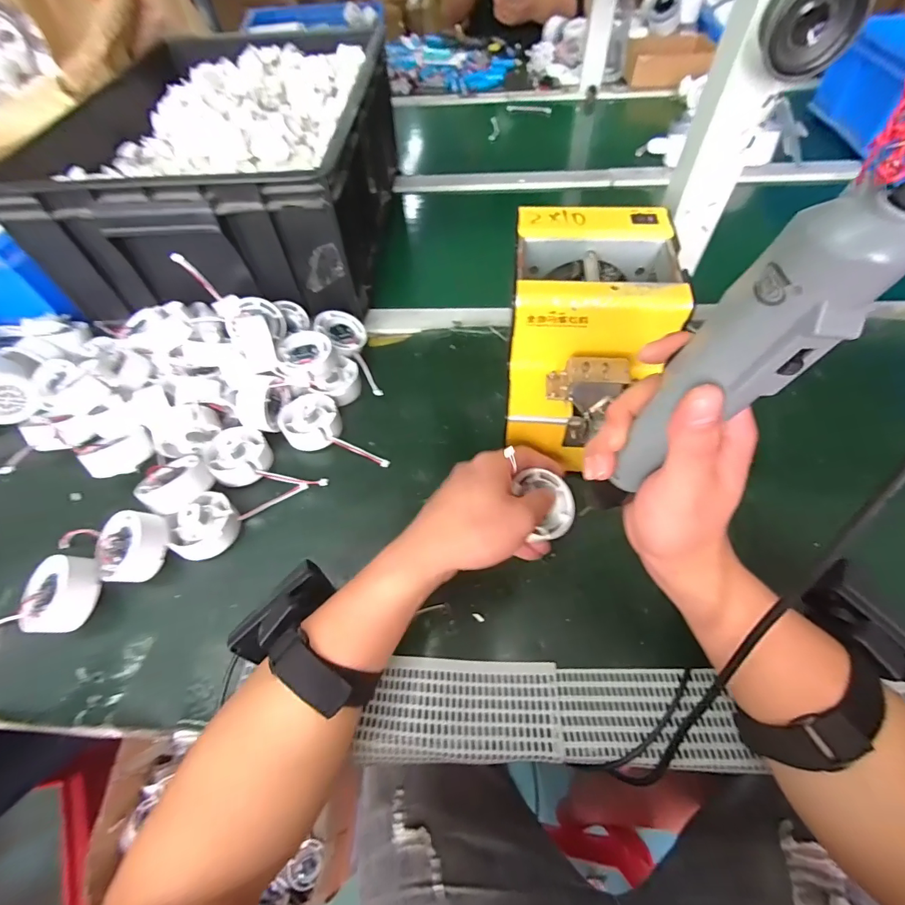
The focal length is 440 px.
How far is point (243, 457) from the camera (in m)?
0.397
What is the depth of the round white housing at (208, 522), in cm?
37.1
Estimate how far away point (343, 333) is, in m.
0.475
